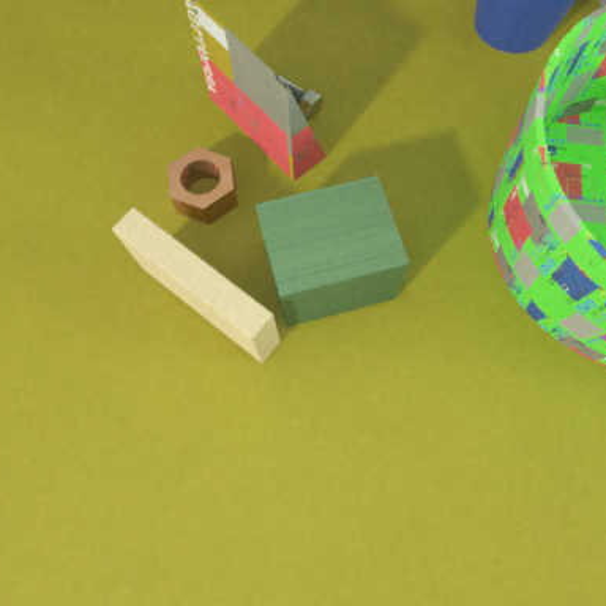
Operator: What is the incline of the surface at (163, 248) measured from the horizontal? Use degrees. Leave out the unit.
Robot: 0
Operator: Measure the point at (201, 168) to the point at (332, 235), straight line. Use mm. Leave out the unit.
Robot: 113
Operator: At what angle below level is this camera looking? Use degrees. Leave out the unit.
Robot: 71
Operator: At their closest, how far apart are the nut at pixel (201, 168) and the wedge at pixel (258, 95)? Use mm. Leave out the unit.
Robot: 26
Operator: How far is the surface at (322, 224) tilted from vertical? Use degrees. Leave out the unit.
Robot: 90
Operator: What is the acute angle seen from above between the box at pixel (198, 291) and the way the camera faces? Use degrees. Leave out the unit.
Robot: 47
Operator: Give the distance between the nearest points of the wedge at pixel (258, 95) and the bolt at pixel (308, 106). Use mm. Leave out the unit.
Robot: 8
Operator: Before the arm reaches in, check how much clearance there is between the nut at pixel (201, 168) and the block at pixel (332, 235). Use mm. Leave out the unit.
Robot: 34
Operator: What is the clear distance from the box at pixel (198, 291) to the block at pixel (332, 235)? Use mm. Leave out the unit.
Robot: 9
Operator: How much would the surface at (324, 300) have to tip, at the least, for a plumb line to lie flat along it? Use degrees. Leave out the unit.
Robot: 0
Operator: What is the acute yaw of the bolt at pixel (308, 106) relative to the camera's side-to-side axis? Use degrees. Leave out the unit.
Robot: 40
